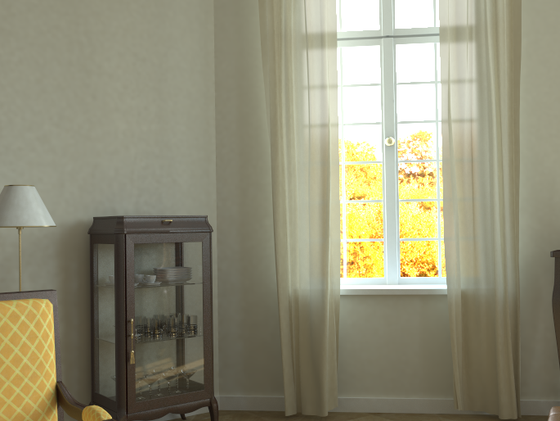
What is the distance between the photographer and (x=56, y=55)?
15.0 ft

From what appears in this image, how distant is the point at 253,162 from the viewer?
5.22 m

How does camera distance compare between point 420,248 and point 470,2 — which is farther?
point 420,248

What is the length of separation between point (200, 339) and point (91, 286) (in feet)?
2.48

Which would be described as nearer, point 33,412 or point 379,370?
point 33,412

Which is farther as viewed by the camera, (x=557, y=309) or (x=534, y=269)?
(x=534, y=269)

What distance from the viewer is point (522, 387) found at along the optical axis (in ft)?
16.1

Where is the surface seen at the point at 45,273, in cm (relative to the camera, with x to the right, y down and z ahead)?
(-145, 39, 451)

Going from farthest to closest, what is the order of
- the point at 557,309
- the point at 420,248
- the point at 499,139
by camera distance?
the point at 420,248
the point at 499,139
the point at 557,309

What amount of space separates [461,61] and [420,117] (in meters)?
0.63

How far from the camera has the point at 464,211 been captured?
486cm

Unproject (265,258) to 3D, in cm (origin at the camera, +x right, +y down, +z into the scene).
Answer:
(-10, 34, 519)

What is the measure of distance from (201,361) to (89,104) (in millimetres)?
1792

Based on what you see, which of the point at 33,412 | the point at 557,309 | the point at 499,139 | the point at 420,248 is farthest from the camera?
the point at 420,248

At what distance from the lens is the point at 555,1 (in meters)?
4.92

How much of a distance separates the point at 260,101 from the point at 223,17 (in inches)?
26.7

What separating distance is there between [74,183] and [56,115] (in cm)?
44

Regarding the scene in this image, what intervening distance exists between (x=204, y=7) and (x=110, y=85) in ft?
3.16

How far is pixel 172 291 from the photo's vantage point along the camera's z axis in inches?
174

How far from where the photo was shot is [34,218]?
3.88 meters

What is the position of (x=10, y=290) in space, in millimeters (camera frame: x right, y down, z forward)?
(-1615, 477, 4382)

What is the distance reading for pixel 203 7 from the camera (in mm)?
5230

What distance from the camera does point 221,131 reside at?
207 inches
